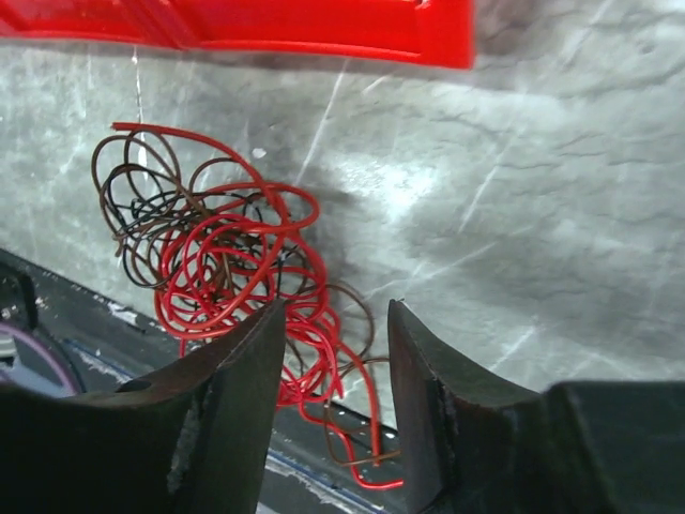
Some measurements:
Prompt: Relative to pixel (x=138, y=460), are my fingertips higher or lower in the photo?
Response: higher

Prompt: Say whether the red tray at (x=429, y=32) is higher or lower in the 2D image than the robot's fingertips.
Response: higher

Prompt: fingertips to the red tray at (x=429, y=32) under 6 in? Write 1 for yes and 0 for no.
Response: 1

